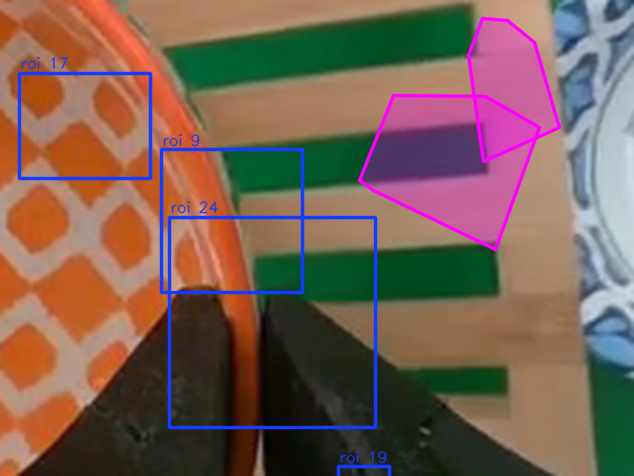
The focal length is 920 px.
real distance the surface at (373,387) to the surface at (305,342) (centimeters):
1.1
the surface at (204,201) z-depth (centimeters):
9.7
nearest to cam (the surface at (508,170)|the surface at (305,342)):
surface at (305,342)
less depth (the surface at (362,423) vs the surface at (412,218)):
surface at (362,423)
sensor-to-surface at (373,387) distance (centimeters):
8.2
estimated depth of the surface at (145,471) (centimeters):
6.4
